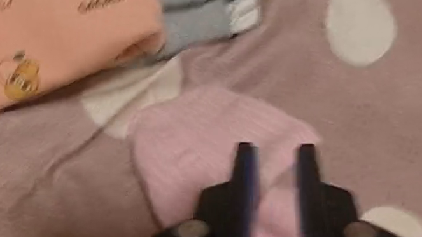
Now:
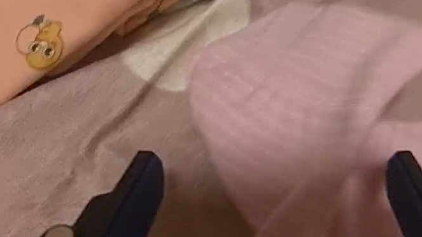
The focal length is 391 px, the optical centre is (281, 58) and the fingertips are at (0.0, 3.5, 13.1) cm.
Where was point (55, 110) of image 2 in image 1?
[24, 134]
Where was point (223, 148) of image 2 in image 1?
[157, 190]
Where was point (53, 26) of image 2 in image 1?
[31, 65]
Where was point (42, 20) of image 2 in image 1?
[23, 56]
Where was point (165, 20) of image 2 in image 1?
[115, 73]
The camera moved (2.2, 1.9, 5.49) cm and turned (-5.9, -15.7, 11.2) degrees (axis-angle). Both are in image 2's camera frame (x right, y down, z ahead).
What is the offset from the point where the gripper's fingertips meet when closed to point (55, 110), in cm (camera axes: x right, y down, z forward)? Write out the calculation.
Same point in image 1: (24, 134)
Lens distortion: too large to triangulate
Depth by eye ~ 14.6 cm
Right of the camera ~ -9.6 cm
Down from the camera ~ 2.2 cm
From the fingertips = (right, down, depth) - fingertips = (-9.6, 2.2, 14.6) - (0.0, 3.5, 13.1) = (-9.6, -1.3, 1.5) cm
Would the fingertips close on that exact spot? no
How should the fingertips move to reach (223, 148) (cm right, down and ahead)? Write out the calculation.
Same point in image 1: (157, 190)
Lens distortion: too large to triangulate
Depth by eye ~ 14.2 cm
Right of the camera ~ -2.2 cm
Down from the camera ~ 3.4 cm
From the fingertips = (right, down, depth) - fingertips = (-2.2, 3.4, 14.2) - (0.0, 3.5, 13.1) = (-2.2, -0.1, 1.1) cm
Would the fingertips close on that exact spot? maybe
